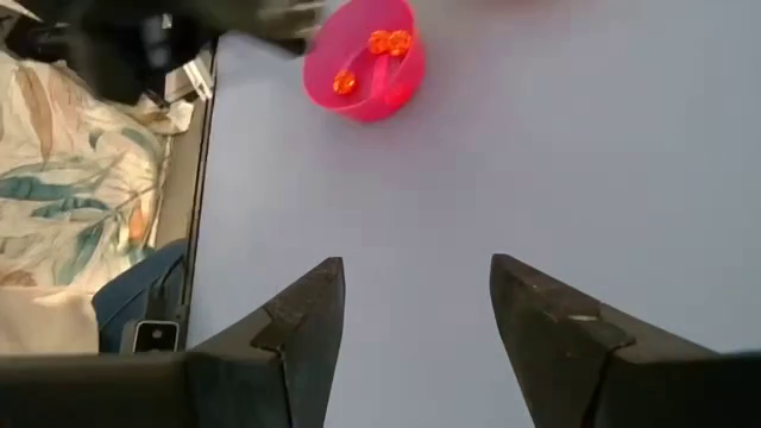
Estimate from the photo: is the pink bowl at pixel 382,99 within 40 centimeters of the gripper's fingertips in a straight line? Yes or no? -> Yes.
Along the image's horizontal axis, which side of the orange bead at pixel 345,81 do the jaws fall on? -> Right.
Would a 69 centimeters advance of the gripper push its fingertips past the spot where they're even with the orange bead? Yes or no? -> Yes.
